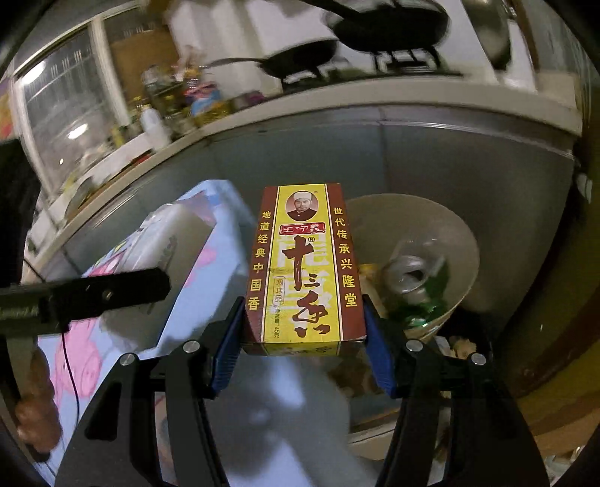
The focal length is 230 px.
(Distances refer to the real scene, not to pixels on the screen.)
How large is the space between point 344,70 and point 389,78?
2.242 ft

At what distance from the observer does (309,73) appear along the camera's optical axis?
65.2cm

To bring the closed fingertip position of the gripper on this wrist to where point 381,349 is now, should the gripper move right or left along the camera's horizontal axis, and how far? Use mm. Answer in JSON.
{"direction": "right", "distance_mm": 29}

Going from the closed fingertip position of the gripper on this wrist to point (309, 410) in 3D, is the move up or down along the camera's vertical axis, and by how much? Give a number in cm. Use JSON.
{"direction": "down", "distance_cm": 7.0}

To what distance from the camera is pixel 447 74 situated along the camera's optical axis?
25.4 cm

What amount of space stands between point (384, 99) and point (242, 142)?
1.700 feet

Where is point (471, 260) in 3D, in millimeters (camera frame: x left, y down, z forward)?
(-183, 18, 198)

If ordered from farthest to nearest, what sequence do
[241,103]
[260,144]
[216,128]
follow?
[241,103], [216,128], [260,144]

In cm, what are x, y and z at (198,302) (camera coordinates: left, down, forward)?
(10.5, 5.9, 21.1)

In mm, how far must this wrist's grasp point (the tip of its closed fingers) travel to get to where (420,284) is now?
138

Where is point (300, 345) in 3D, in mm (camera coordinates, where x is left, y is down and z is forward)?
(0, 44, 93)

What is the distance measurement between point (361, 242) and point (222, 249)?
0.19m

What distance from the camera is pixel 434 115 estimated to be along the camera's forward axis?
0.921 ft

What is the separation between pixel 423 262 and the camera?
0.22 m

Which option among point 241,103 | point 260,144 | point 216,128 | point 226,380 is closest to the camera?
point 226,380

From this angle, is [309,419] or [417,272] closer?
[309,419]

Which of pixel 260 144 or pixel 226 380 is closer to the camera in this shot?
pixel 226 380

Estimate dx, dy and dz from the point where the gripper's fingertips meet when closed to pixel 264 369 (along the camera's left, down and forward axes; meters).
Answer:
(0.027, 0.053, 0.016)

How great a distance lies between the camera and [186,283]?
240mm

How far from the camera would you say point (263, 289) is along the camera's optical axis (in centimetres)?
10.8

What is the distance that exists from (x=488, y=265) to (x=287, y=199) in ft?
1.49

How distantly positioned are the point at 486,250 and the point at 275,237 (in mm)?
437

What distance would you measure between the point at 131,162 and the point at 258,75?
31.02 inches

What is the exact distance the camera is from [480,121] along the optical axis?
9.02 inches

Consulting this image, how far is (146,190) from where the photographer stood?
72.4 centimetres

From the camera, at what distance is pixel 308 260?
0.12 meters
